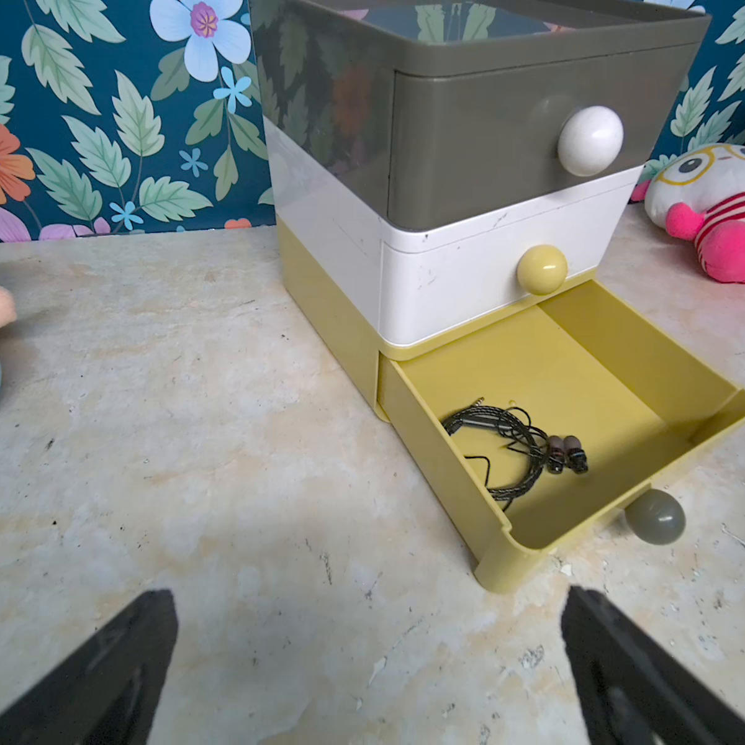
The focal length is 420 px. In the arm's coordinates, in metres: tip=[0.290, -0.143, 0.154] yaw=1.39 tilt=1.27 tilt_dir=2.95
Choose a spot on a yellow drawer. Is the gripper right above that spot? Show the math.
Yellow drawer: pixel (595, 374)
Where the gripper would land: (362, 726)
Gap right in the picture ≈ 0.187 m
Gap up in the picture ≈ 0.213 m
Picture right, in the arm's axes = (cos(yaw), sin(yaw)) = (cos(1.39), sin(1.39)) = (0.180, 0.984)
Picture up, in the arm's axes = (-sin(yaw), cos(yaw)) = (-0.984, 0.180)
Move = gap right · picture right + gap up · picture up = 0.187 · (0.180, 0.984) + 0.213 · (-0.984, 0.180) = (-0.176, 0.222) m
New position = tip + move = (0.290, -0.143) + (-0.176, 0.222) = (0.114, 0.079) m
Distance to move = √((-0.176)² + 0.222²) = 0.283 m
Lined up (within 0.02 m)? 0.283 ≥ 0.02, so no
